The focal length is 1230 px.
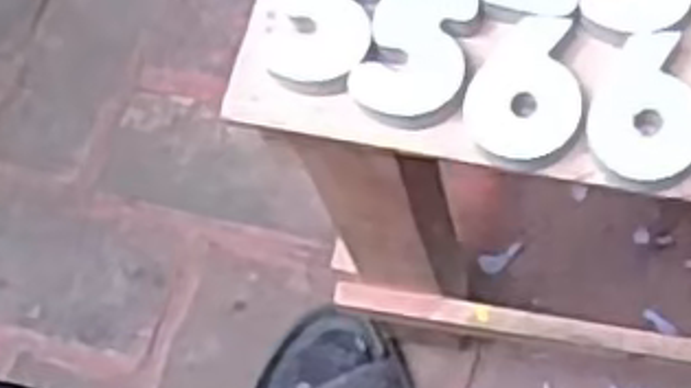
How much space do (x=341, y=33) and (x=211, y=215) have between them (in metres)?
0.427

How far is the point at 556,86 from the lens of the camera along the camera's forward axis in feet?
1.586

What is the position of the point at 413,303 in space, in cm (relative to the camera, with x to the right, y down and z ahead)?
(3.9, 6.2, 70.8)

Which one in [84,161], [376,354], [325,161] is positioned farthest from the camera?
[84,161]

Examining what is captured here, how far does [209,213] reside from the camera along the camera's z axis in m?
0.918

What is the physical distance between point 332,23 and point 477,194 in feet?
1.201

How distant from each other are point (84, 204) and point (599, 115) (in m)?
0.546

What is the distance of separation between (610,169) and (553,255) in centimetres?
38.6

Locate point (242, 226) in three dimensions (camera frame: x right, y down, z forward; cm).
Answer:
(-7.3, 2.3, 91.0)

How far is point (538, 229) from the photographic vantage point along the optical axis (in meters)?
0.859

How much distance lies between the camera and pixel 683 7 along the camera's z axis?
19.17 inches

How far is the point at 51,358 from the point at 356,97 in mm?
474

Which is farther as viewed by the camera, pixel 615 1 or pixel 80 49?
pixel 80 49

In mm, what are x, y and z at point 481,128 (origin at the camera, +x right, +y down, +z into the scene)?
(53, -26, 482)

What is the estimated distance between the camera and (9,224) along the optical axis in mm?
950

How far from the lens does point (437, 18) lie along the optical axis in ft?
1.651

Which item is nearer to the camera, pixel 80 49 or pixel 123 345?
pixel 123 345

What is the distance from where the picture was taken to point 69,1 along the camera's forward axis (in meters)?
1.014

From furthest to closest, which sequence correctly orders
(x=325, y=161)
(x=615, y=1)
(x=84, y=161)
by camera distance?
(x=84, y=161) > (x=325, y=161) > (x=615, y=1)

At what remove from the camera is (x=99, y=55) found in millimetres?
984

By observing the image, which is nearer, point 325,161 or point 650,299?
point 325,161

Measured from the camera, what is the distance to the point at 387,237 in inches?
24.02
